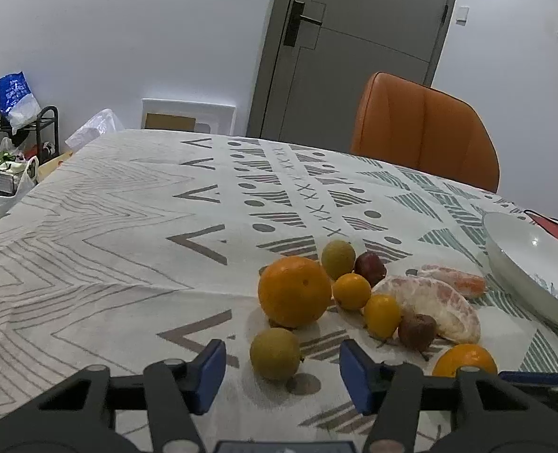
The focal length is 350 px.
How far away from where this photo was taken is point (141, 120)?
1544 millimetres

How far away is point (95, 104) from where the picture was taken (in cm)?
149.9

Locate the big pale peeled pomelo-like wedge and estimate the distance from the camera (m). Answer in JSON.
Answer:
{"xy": [435, 305], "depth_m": 0.226}

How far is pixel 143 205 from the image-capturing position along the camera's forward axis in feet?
0.932

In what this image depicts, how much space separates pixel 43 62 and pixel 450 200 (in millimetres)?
1856

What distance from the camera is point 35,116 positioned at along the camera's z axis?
1344mm

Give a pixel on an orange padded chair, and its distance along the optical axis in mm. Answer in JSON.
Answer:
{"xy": [423, 130], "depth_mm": 828}

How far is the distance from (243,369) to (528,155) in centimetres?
129.8

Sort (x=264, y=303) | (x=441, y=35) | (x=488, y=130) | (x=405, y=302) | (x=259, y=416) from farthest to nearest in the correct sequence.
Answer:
(x=441, y=35), (x=488, y=130), (x=405, y=302), (x=264, y=303), (x=259, y=416)

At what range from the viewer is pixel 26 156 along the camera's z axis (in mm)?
1377

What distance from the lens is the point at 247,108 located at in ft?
5.372

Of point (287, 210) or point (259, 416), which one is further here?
point (287, 210)

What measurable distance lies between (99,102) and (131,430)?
1754mm

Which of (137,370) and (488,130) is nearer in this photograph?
(137,370)

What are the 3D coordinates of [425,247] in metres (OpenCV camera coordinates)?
(0.142, 0.018, 0.320)

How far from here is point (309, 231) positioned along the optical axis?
0.952 feet

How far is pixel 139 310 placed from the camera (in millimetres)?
184

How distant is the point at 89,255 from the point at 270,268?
12.5cm

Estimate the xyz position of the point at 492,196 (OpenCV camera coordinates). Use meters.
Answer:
(0.396, -0.065, 0.569)
